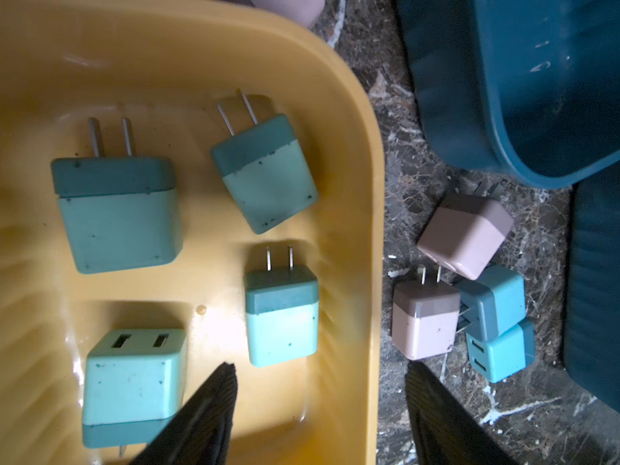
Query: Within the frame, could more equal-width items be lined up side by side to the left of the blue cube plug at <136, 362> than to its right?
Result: no
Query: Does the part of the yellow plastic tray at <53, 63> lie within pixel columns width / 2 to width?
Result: no
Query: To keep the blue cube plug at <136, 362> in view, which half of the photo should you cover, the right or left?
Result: right
